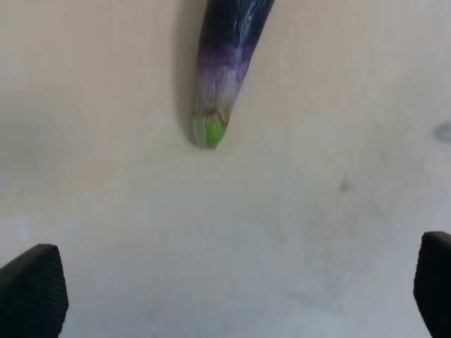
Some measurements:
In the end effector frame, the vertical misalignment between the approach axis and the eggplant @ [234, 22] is 4.9cm up.
